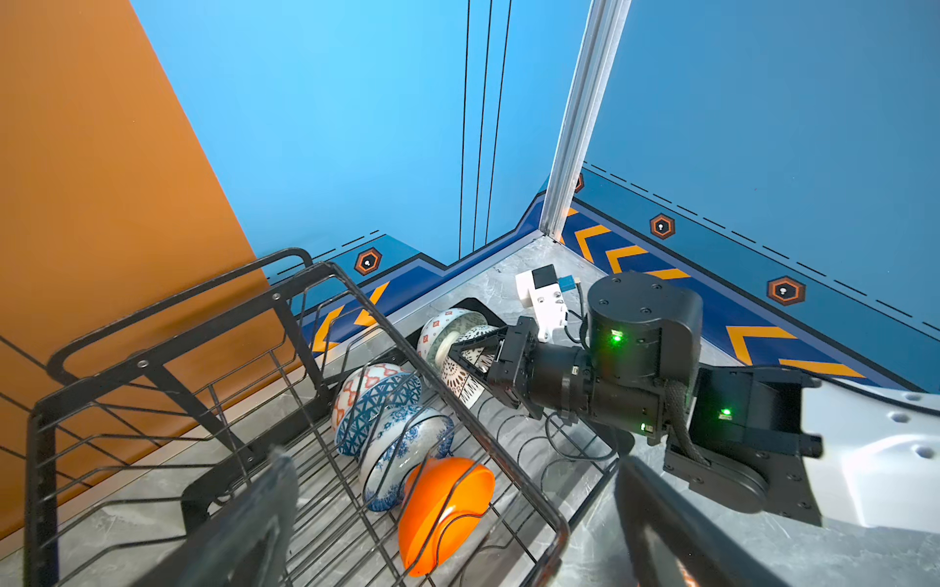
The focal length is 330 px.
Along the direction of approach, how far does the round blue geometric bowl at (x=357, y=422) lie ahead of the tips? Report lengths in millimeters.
195 millimeters
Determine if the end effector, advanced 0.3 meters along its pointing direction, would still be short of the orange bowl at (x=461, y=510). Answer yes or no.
No
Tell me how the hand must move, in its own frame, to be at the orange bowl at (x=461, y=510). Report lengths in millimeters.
Right: 6 millimeters, down: 236 millimeters, forward: 134 millimeters
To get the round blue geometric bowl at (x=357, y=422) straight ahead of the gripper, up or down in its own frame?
Down
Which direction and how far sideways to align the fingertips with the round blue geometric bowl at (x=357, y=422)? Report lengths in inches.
Left: 4.1 inches
